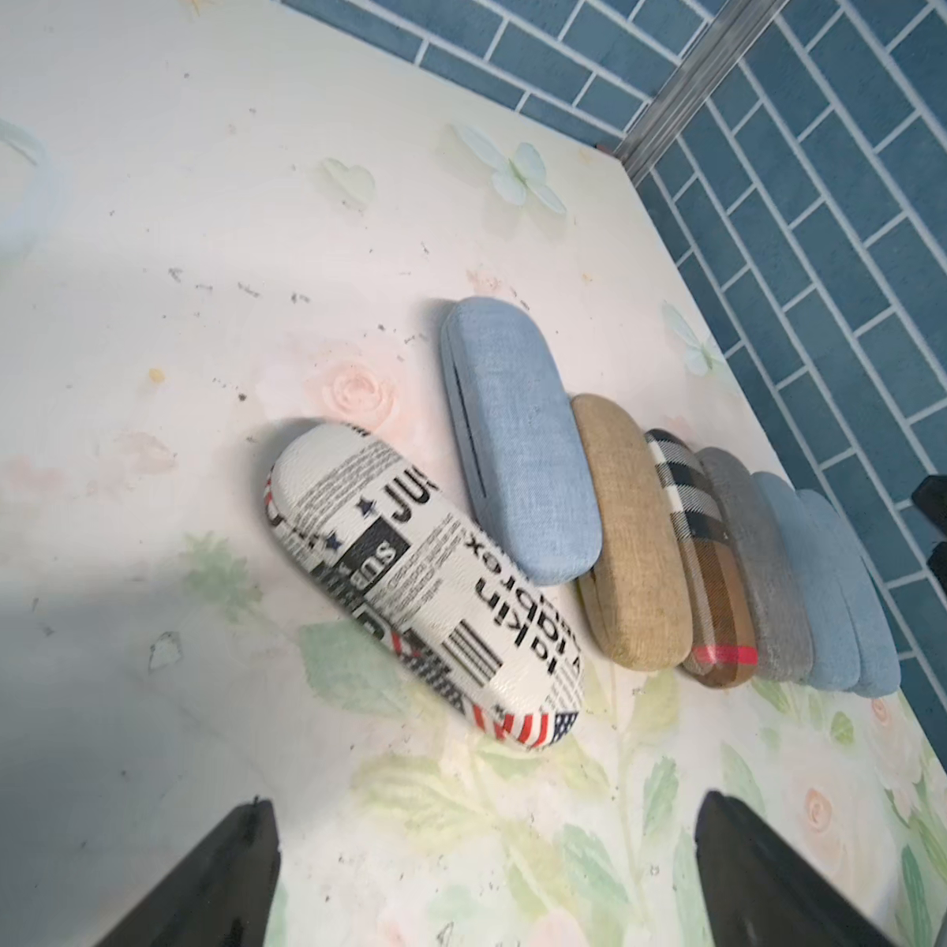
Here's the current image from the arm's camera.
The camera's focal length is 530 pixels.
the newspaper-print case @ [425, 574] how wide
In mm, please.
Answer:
61 millimeters
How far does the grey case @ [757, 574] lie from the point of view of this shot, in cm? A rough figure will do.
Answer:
34 centimeters
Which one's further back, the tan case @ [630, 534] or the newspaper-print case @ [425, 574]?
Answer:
the tan case
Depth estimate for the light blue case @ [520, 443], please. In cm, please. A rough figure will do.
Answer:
26 centimeters
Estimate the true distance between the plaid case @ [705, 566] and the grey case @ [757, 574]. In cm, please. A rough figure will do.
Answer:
6 centimeters
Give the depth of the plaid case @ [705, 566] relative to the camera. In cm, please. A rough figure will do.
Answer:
31 centimeters
